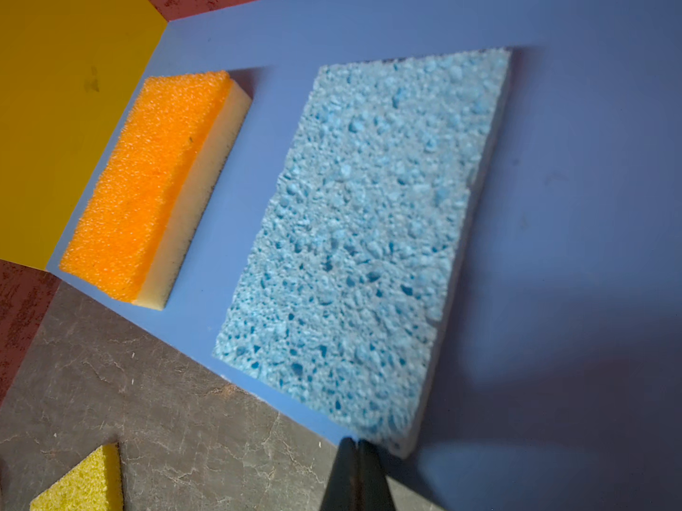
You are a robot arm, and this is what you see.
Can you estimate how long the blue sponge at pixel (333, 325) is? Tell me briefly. Around 4.6 inches, longest side.
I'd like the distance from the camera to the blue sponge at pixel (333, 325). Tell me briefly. Approximately 4.0 inches.
